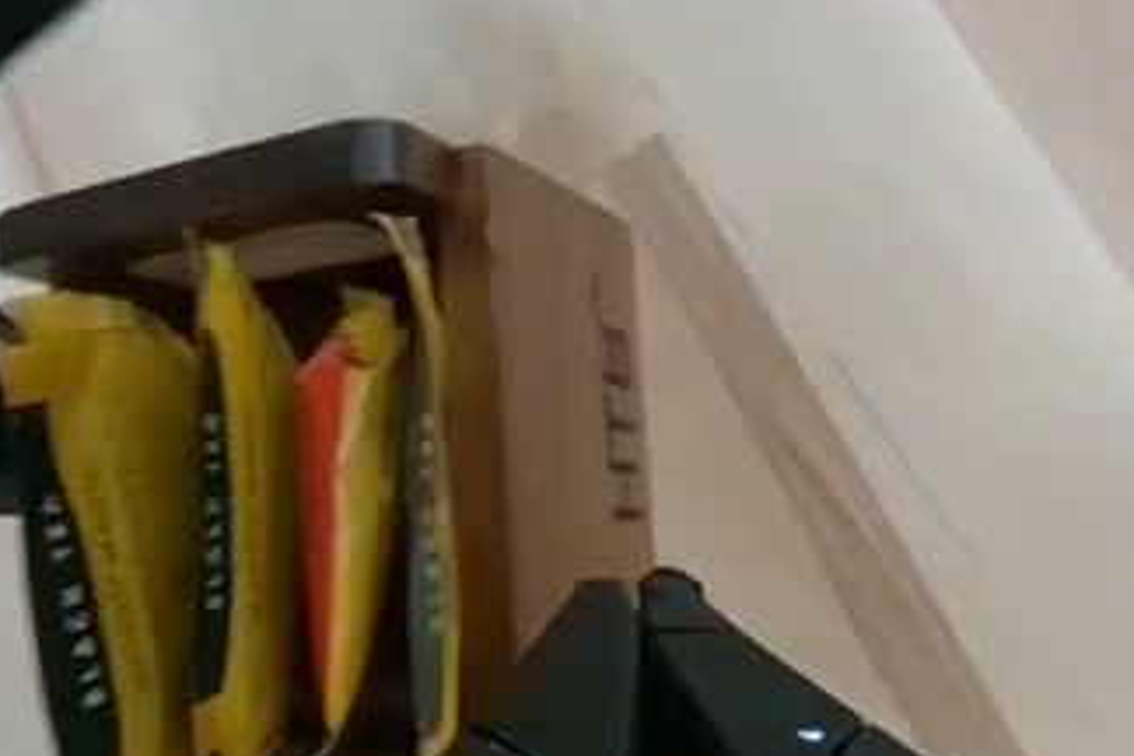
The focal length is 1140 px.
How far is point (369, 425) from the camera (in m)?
0.132
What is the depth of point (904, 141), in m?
0.167
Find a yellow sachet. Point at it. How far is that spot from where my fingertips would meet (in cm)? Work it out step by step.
Where the fingertips would meet: pixel (651, 639), depth: about 10.9 cm
Yellow sachet: pixel (246, 624), depth: about 12.9 cm
Ahead = object depth - fingertip depth = 12.9 - 10.9 = 2.0 cm
Right of the fingertips: about -4.4 cm
Down from the fingertips: about 0.2 cm
Total distance = sqrt(ahead^2 + right^2 + down^2) = sqrt(2.0^2 + (-4.4)^2 + 0.2^2) = 4.8 cm
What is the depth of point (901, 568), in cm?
16.4
